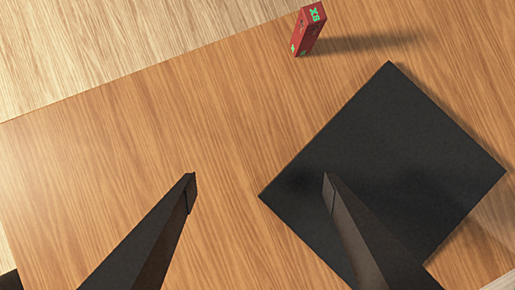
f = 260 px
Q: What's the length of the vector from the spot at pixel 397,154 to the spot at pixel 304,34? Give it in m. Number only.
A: 0.115
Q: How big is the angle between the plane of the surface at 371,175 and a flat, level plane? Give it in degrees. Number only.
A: 0
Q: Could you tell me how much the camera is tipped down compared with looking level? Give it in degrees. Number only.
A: 87
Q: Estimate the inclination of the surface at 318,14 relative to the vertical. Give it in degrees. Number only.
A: 89
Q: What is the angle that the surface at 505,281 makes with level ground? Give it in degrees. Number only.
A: 90
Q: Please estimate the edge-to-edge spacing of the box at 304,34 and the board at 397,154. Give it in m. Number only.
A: 0.049
